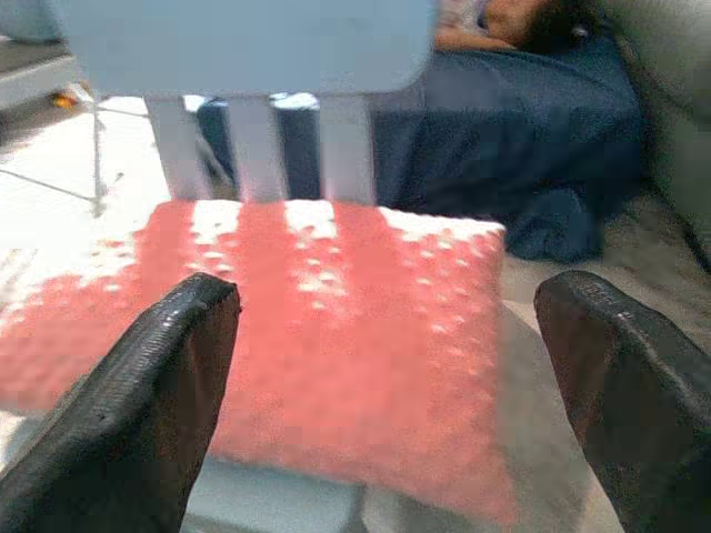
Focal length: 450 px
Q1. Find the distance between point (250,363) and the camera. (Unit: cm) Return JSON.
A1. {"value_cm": 28.2}

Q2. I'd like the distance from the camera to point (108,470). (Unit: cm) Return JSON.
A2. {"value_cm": 5.5}

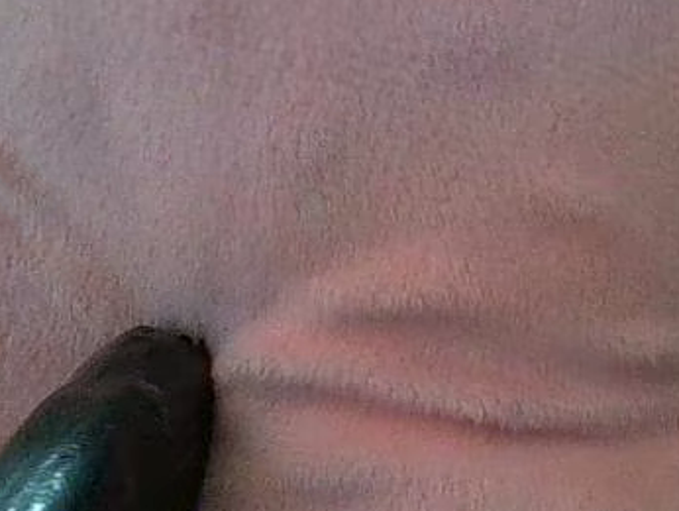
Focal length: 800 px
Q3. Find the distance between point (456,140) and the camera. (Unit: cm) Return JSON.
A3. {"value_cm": 8.2}

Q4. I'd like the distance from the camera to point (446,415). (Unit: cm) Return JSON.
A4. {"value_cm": 8.7}

